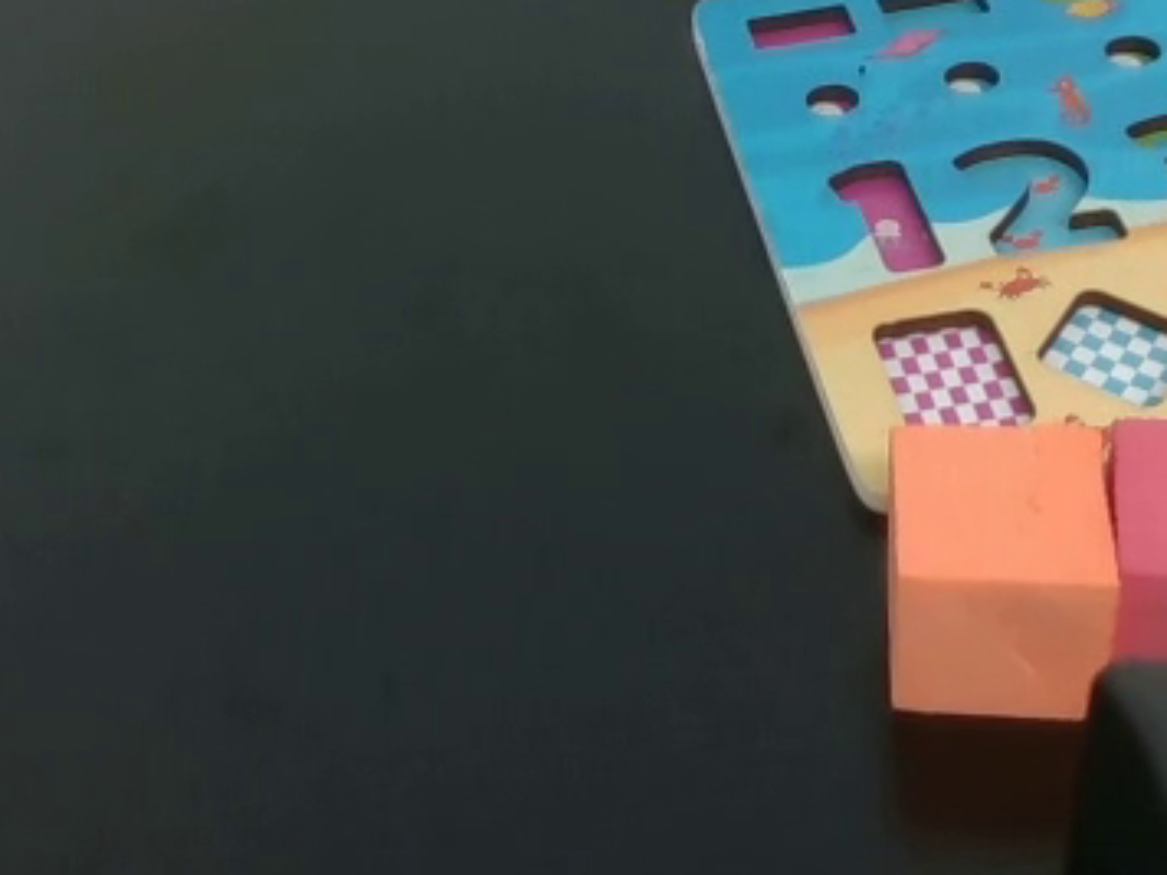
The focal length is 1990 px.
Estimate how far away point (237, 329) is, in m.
0.42
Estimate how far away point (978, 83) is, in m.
0.45
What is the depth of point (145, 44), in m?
0.52
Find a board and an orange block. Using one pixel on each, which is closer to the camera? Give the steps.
Board: pixel (1011, 155), depth ~ 42.6 cm
Orange block: pixel (1004, 558), depth ~ 30.4 cm
Comparison: 30.4 < 42.6
Closer to the camera: orange block
